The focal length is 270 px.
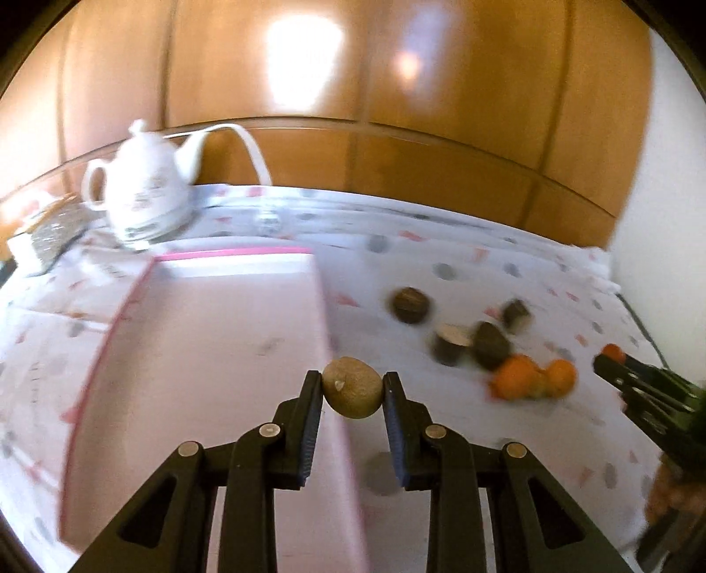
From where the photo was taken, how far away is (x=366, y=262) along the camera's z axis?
1.088 ft

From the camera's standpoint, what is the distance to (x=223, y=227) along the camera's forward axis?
0.370 metres

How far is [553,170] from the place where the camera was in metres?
0.411

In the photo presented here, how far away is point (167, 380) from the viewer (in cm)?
17.2

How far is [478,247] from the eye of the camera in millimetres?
373

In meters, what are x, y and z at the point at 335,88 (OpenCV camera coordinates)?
(-0.024, -0.360, 0.340)

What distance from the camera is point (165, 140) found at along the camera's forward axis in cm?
28.1

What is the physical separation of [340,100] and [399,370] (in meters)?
0.423

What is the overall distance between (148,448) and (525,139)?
2.282 ft

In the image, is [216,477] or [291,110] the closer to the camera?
[216,477]

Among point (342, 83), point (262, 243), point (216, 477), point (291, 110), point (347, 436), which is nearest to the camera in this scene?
point (216, 477)

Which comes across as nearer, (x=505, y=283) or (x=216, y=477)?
(x=216, y=477)

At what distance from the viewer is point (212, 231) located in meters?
0.359

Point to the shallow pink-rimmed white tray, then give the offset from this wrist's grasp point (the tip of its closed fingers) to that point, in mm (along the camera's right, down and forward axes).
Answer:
(198, 353), offset (-125, 4, 67)

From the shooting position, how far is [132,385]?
0.525 ft

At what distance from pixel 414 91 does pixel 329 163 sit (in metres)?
0.204

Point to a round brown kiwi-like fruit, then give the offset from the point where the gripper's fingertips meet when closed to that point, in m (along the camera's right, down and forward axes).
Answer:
[352,387], offset (0.001, -0.002, -0.023)

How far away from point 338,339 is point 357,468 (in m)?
0.113

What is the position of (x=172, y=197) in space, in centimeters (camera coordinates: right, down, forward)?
(-26.0, -16.0, 30.9)
